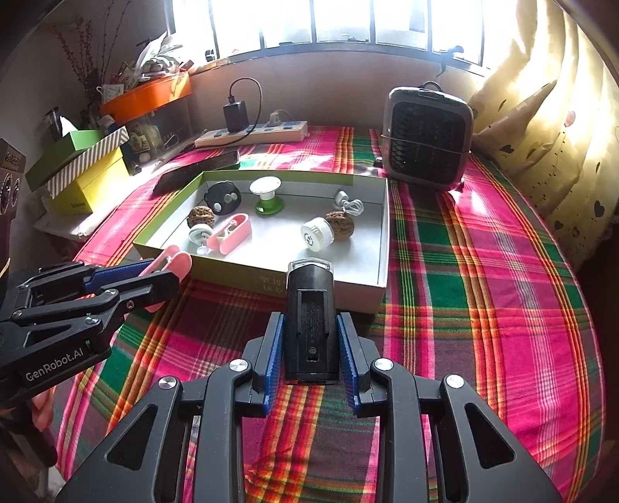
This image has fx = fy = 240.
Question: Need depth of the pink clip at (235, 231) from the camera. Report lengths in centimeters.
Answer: 22.3 cm

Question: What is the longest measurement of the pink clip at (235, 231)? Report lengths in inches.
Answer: 1.9 in

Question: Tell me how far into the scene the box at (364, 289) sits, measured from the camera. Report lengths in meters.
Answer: 0.151 m

